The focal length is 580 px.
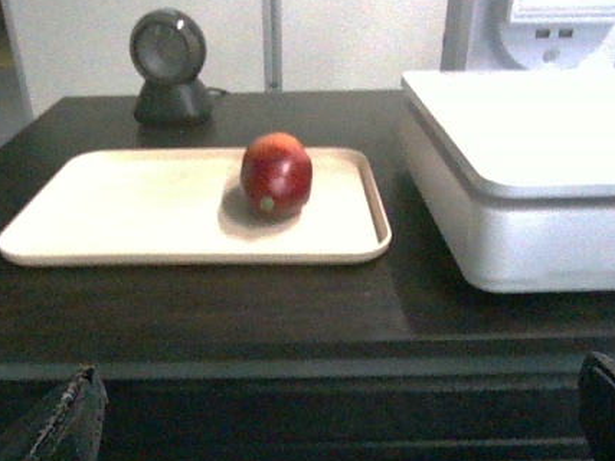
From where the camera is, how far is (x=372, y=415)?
1.199ft

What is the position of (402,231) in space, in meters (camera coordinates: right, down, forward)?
(0.077, 0.001, 0.475)

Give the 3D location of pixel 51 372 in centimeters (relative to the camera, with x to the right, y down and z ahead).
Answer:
(-16.0, 8.9, 35.1)

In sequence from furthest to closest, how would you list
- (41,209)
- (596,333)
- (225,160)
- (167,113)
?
(167,113)
(225,160)
(41,209)
(596,333)

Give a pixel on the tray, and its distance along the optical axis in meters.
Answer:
[144, 211], 0.510 meters

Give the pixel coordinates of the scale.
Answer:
(575, 177)

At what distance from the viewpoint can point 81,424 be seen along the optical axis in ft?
0.29

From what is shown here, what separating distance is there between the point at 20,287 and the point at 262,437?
8.02 inches

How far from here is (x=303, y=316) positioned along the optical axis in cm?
37.4

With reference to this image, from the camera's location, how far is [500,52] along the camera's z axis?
0.65m

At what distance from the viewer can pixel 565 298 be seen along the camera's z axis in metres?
0.38

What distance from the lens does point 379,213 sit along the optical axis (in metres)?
0.48

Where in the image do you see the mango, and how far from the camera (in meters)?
[275, 175], 0.466 meters

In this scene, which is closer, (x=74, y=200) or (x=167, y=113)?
(x=74, y=200)

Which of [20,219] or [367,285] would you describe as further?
[20,219]

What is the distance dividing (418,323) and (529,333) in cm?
6.6

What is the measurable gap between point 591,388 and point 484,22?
617 mm

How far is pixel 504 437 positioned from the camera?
0.37 m

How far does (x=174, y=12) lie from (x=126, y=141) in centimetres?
17.2

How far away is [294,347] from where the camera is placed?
13.84 inches
